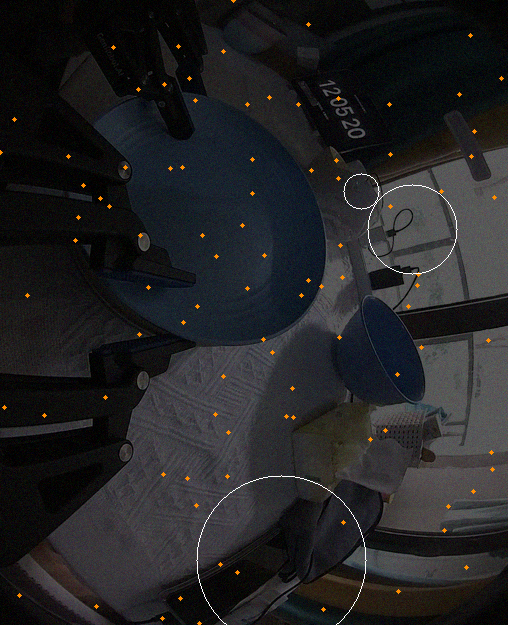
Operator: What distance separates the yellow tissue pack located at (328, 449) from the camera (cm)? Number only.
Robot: 20.4
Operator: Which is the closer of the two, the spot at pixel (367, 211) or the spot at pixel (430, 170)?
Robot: spot at pixel (367, 211)
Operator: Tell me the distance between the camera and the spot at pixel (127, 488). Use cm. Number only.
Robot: 11.4
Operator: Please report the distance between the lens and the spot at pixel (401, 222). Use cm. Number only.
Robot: 161.8
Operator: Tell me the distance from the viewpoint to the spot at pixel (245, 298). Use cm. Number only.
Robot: 15.4
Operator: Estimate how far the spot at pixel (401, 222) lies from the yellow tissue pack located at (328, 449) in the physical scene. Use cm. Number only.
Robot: 201.6
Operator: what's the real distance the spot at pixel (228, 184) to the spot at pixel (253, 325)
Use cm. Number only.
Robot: 10.7
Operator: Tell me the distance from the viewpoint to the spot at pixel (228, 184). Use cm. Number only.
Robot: 16.4
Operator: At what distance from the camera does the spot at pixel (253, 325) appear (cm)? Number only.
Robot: 14.4
